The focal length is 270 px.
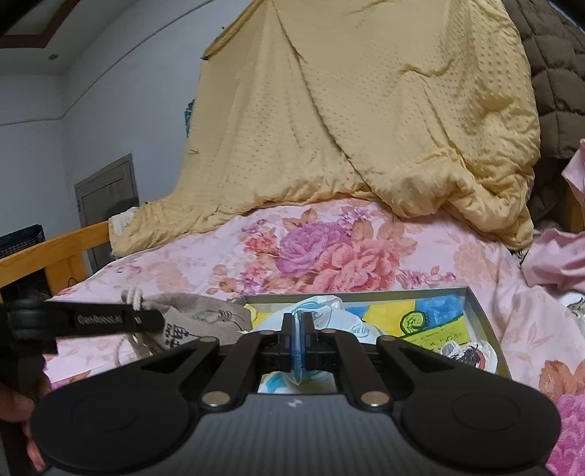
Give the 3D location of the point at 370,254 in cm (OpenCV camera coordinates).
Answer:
(12.6, -0.1, 44.6)

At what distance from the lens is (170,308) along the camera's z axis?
0.687 ft

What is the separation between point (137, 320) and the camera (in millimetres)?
168

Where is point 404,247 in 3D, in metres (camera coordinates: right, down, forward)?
(0.180, -0.012, 0.430)

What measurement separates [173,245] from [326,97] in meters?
0.569

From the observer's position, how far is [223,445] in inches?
1.60

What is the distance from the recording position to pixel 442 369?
2.60 inches

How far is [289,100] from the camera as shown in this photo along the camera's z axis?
72.6 centimetres

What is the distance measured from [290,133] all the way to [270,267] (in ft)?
1.341

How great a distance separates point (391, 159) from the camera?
20.26 inches

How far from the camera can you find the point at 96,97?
1.300 meters

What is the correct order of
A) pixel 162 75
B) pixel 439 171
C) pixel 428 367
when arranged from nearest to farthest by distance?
pixel 428 367 → pixel 439 171 → pixel 162 75

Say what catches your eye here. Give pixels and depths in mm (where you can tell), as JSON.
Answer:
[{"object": "wooden bed rail", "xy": [54, 245]}, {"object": "tray", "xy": [475, 315], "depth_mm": 269}, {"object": "pouch", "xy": [197, 319]}, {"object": "yellow dotted quilt", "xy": [347, 128], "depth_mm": 622}, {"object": "brown quilted blanket", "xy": [555, 73]}]

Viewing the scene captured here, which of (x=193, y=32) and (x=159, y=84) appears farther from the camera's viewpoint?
(x=159, y=84)

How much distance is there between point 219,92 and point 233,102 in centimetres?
11.5

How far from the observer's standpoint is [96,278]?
40.3 cm

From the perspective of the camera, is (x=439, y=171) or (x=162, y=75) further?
(x=162, y=75)

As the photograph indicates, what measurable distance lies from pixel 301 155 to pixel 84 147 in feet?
6.279
